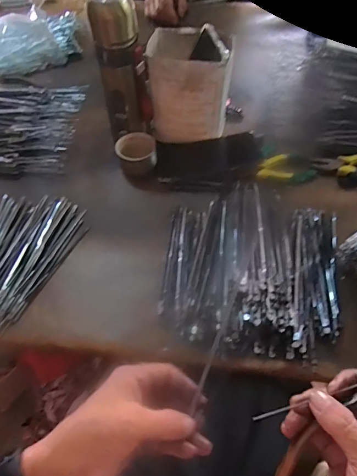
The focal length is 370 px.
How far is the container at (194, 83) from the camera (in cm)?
58.5
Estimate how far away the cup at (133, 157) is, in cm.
59.8
